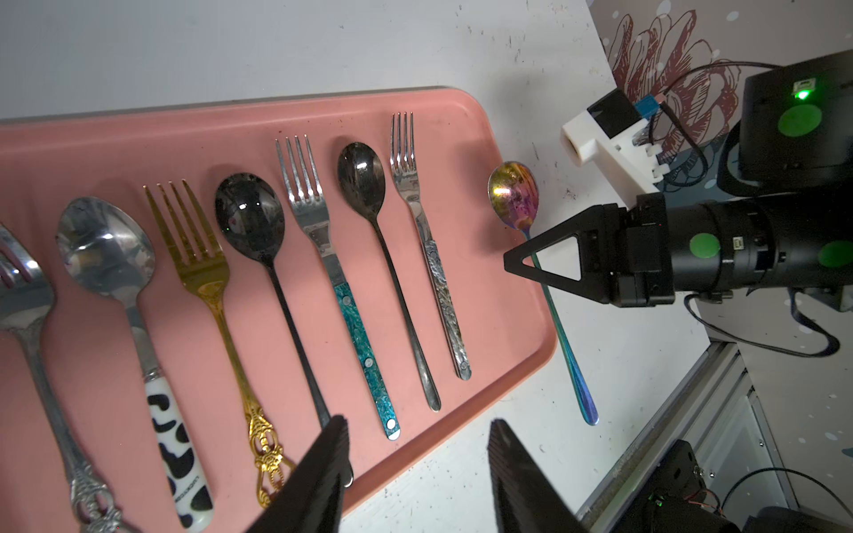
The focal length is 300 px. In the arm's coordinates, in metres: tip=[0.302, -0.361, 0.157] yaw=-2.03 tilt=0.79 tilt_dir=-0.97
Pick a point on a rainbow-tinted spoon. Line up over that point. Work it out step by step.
Rainbow-tinted spoon: pixel (513, 193)
Where the gripper would land: (336, 371)
Offset right in the image ≈ 0.128 m
Offset up in the image ≈ 0.132 m
Image right, in the arm's axes = (cos(yaw), sin(yaw)) = (cos(-2.03), sin(-2.03)) = (-0.443, -0.896)
Image up, in the arm's axes = (-sin(yaw), cos(yaw)) = (0.896, -0.443)
Move = offset right · image right + offset up · image up = 0.128 · (-0.443, -0.896) + 0.132 · (0.896, -0.443) = (0.062, -0.173) m
New position = tip + move = (0.302, -0.361) + (0.062, -0.173) = (0.364, -0.534) m
Length of the move = √(0.062² + (-0.173)²) = 0.184 m
Lined up before moving (within 0.02 m)? 0.184 ≥ 0.02, so no
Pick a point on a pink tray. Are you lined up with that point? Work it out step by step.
Pink tray: pixel (125, 139)
Where the gripper would land: (336, 371)
Offset right in the image ≈ -0.137 m
Offset up in the image ≈ 0.137 m
Image right, in the arm's axes = (cos(yaw), sin(yaw)) = (cos(-2.03), sin(-2.03)) = (-0.443, -0.896)
Image up, in the arm's axes = (-sin(yaw), cos(yaw)) = (0.896, -0.443)
Move = offset right · image right + offset up · image up = -0.137 · (-0.443, -0.896) + 0.137 · (0.896, -0.443) = (0.183, 0.062) m
New position = tip + move = (0.302, -0.361) + (0.183, 0.062) = (0.485, -0.299) m
Length of the move = √(0.183² + 0.062²) = 0.193 m
Lined up (within 0.02 m)? 0.193 ≥ 0.02, so no
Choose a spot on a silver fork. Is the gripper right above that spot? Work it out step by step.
Silver fork: pixel (404, 169)
Where the gripper would land: (336, 371)
Offset right in the image ≈ 0.050 m
Offset up in the image ≈ 0.160 m
Image right, in the arm's axes = (cos(yaw), sin(yaw)) = (cos(-2.03), sin(-2.03)) = (-0.443, -0.896)
Image up, in the arm's axes = (-sin(yaw), cos(yaw)) = (0.896, -0.443)
Move = offset right · image right + offset up · image up = 0.050 · (-0.443, -0.896) + 0.160 · (0.896, -0.443) = (0.121, -0.116) m
New position = tip + move = (0.302, -0.361) + (0.121, -0.116) = (0.423, -0.477) m
Length of the move = √(0.121² + (-0.116)²) = 0.168 m
Lined up (within 0.02 m)? 0.168 ≥ 0.02, so no
